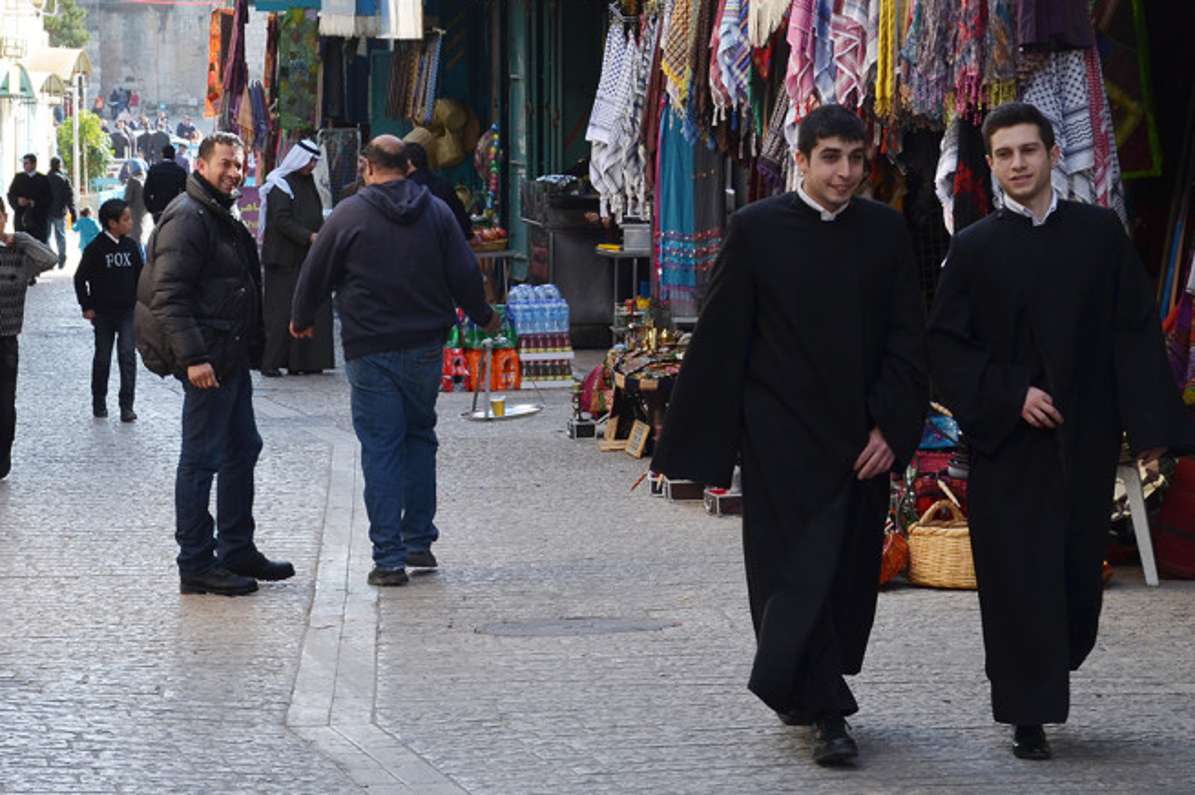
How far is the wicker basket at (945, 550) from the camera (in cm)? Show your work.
Edge pixels: (941, 499), (941, 589)
Physical size ≈ 33.9 cm
Size in pixels = 589 - 499 = 90 px
Focal length ≈ 2460 px
Depth = focal length × physical size / size in pixels = 2460 × 33.9 / 90 = 926.6 cm
